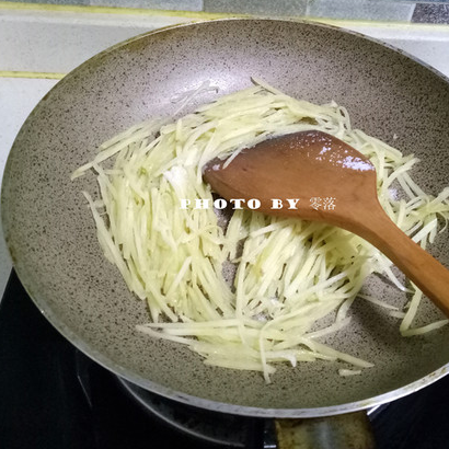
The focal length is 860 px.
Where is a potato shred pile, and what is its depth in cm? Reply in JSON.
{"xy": [250, 241], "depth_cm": 54.2}
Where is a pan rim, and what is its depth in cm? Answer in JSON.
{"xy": [286, 411], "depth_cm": 42.6}
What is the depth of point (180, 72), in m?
0.602
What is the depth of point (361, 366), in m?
0.489
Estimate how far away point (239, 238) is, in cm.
55.4
